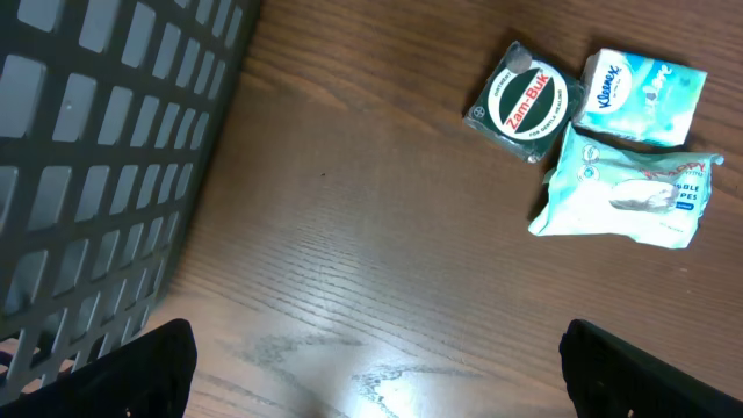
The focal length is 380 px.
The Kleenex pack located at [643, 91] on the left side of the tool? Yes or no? no
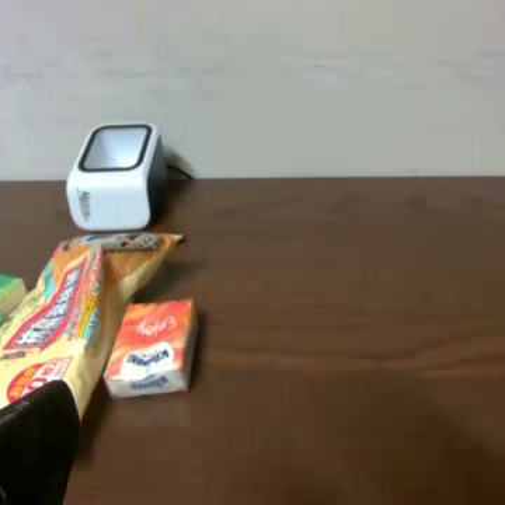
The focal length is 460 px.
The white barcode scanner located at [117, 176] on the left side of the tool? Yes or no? yes
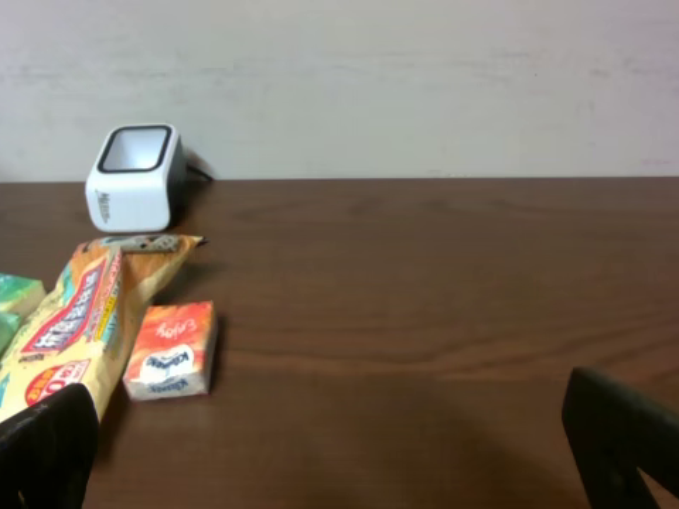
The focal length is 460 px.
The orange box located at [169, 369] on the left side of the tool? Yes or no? yes
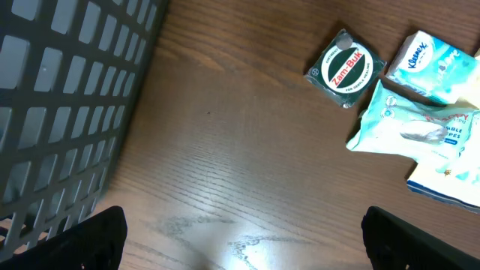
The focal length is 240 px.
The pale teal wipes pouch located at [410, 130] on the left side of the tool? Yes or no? no
